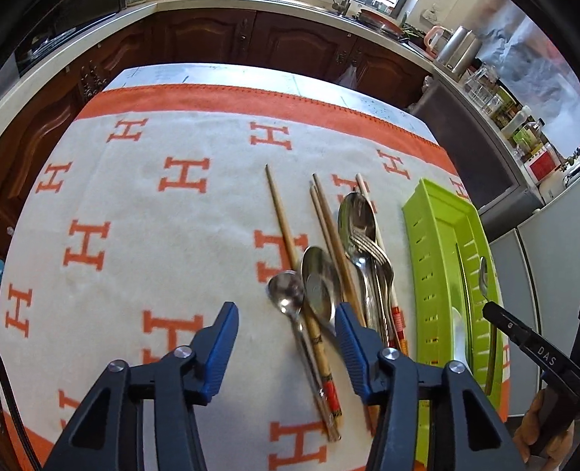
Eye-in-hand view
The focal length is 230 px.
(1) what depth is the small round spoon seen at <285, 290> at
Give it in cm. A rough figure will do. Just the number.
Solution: 17
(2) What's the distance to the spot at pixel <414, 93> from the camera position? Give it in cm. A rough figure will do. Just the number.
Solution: 79
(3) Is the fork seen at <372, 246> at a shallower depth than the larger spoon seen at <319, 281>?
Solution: No
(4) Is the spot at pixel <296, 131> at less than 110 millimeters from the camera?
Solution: No
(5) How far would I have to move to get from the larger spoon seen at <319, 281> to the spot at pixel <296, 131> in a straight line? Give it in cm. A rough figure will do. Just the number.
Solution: 19
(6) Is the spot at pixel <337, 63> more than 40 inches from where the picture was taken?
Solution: No
